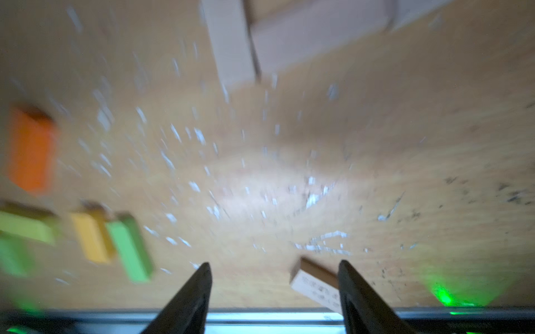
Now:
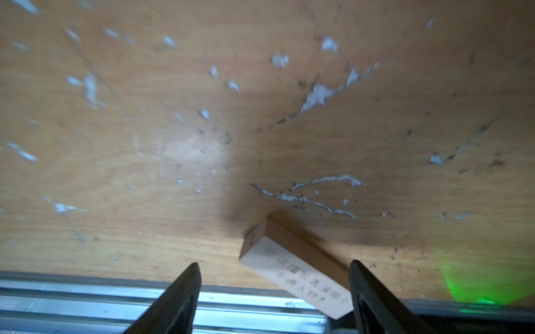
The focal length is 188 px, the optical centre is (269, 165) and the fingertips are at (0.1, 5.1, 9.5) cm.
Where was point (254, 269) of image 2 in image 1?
[299, 291]
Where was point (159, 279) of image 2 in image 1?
[244, 306]
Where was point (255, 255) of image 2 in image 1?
[297, 282]
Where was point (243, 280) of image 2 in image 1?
[294, 302]
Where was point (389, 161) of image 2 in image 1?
[357, 221]
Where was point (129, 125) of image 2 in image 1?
[231, 222]
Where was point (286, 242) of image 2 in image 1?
[314, 272]
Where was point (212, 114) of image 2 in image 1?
[266, 213]
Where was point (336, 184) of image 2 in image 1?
[333, 236]
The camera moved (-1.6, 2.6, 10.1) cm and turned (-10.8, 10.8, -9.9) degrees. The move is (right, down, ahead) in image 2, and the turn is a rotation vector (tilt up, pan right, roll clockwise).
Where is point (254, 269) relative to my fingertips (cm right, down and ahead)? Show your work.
In image 1: (299, 291)
Lens distortion: small, but non-square pixels can throw off triangulation
Depth by eye ~ 10.5 cm
Right of the camera ~ -0.8 cm
Down from the camera ~ 5.4 cm
Offset = (right, down, depth) - fingertips = (-0.8, 5.4, 10.5) - (0.1, 5.1, 9.5) = (-0.9, 0.3, 1.0) cm
Between the fingers? maybe
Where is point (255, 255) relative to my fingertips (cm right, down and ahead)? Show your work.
In image 1: (297, 282)
Lens distortion: small, but non-square pixels can throw off triangulation
Depth by eye ~ 10.1 cm
Right of the camera ~ -0.8 cm
Down from the camera ~ 4.5 cm
Offset = (right, down, depth) - fingertips = (-0.8, 4.5, 10.1) - (0.1, 5.1, 9.5) = (-0.9, -0.6, 0.6) cm
Between the fingers? maybe
